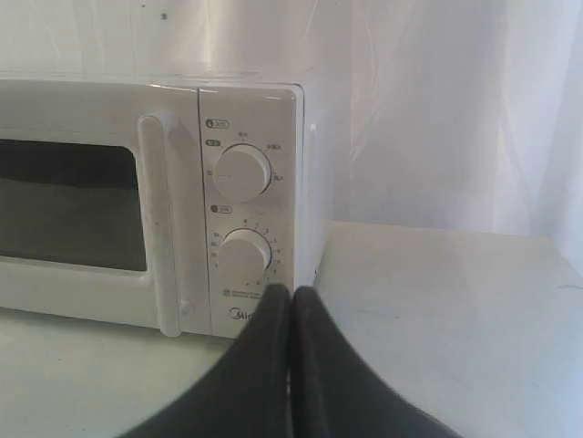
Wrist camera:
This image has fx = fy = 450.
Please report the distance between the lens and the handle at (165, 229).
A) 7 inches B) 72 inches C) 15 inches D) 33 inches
C

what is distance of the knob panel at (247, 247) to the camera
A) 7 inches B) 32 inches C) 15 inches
C

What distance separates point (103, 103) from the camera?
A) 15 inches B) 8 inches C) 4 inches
A

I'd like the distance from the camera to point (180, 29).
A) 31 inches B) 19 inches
A

